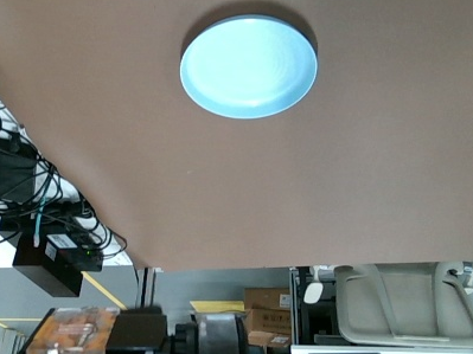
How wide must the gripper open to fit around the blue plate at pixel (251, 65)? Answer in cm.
~18.6 centimeters
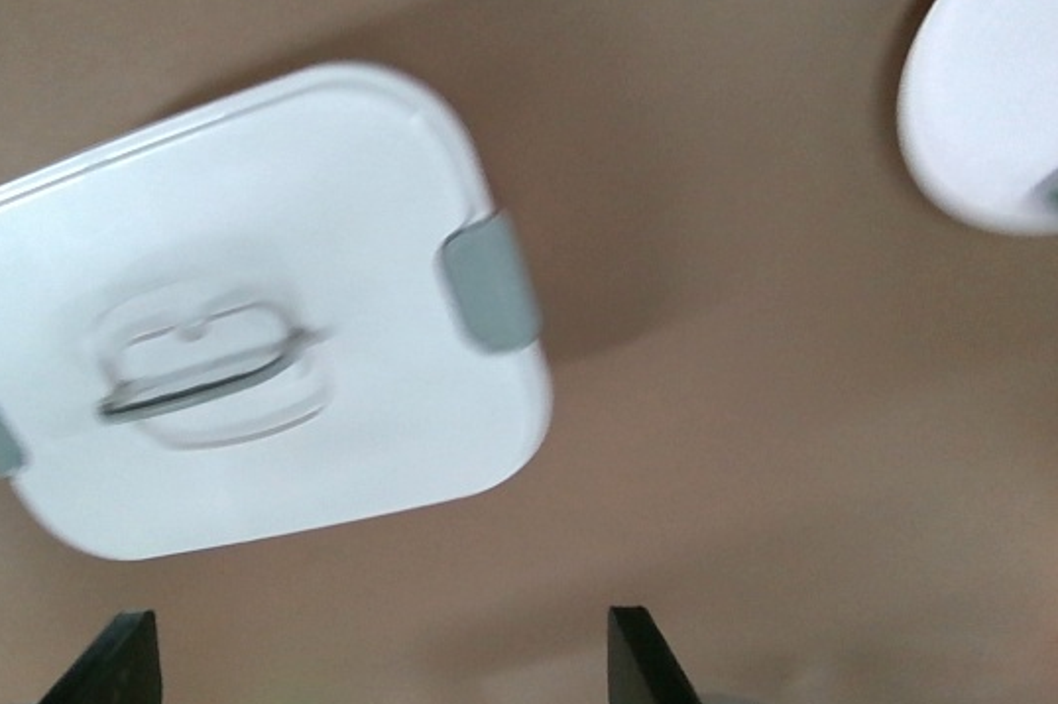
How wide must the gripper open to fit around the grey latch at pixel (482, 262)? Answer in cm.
~3.6 centimeters
